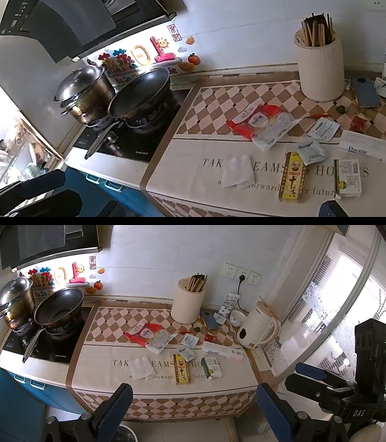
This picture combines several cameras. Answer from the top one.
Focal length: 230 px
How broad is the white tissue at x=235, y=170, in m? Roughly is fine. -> Roughly 0.09 m.
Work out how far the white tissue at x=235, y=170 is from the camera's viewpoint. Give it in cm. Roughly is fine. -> 63 cm, roughly.
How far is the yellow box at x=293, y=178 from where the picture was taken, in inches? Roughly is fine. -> It's about 21 in away.
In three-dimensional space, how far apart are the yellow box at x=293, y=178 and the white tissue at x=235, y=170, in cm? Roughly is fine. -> Around 17 cm.
